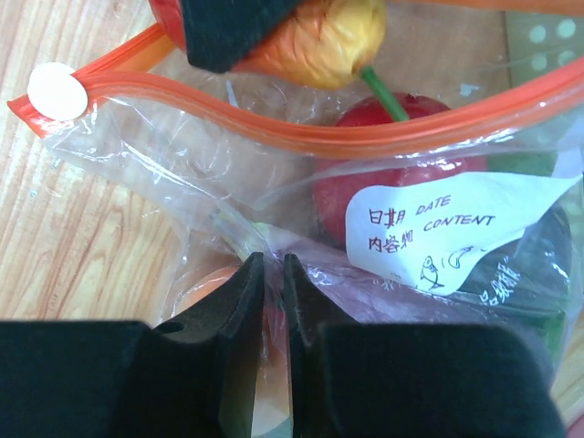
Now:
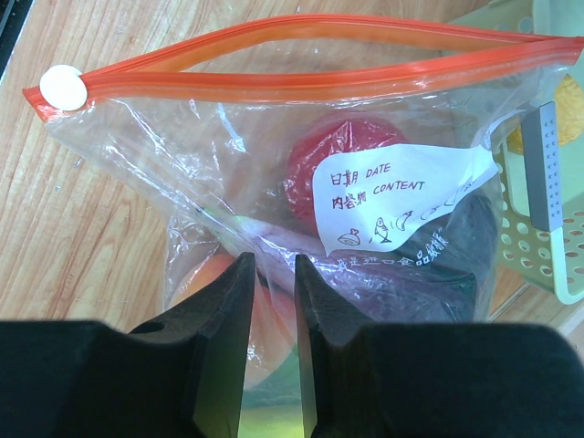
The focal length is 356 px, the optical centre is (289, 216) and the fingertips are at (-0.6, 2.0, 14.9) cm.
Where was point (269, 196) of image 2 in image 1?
[297, 207]
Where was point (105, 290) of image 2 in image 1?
[96, 312]
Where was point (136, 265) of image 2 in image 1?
[131, 283]
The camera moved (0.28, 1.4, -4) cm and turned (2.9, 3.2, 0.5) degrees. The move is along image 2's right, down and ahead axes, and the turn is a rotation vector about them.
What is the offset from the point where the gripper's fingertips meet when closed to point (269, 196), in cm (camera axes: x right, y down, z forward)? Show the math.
Same point in image 1: (297, 207)
Lens distortion: small
Corrected for the turn = (297, 207) rotated by (-2.9, -3.2, -0.5) degrees = (277, 225)
Shift in y = 225 − 196 = 29 px
Pixels from centre = 225 − 216 = 9 px
Depth = (focal length × move down − pixels from centre × move ahead) / shift = (356 × 1.4 − 9 × (-4)) / 29 = (498.4 − (-36)) / 29 = 534.4 / 29 = 18.4 cm
Right of the camera = (x − centre x) × depth / focal length = (269 − 289) × 18.4 / 356 = -1.0 cm
Down from the camera = (y − centre y) × depth / focal length = (196 − 216) × 18.4 / 356 = -1.0 cm
From the fingertips = (right, down, depth) − fingertips = (-1.0, -1.0, 18.4) − (-0.6, 2.0, 14.9) = (-0.4, -3.0, 3.5) cm
Would closing now pinch that exact spot? no
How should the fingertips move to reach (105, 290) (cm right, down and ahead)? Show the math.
Same point in image 1: (96, 312)
Lens distortion: small
Corrected for the turn = (96, 312) rotated by (-2.9, -3.2, -0.5) degrees = (67, 337)
Shift in y = 337 − 290 = 47 px
Pixels from centre = 337 − 216 = 121 px
Depth = (focal length × move down − pixels from centre × move ahead) / shift = (356 × 1.4 − 121 × (-4)) / 47 = (498.4 − (-484)) / 47 = 982.4 / 47 = 20.9 cm
Right of the camera = (x − centre x) × depth / focal length = (105 − 289) × 20.9 / 356 = -10.8 cm
Down from the camera = (y − centre y) × depth / focal length = (290 − 216) × 20.9 / 356 = 4.3 cm
From the fingertips = (right, down, depth) − fingertips = (-10.8, 4.3, 20.9) − (-0.6, 2.0, 14.9) = (-10.2, 2.3, 6.0) cm
Would closing now pinch that exact spot? no
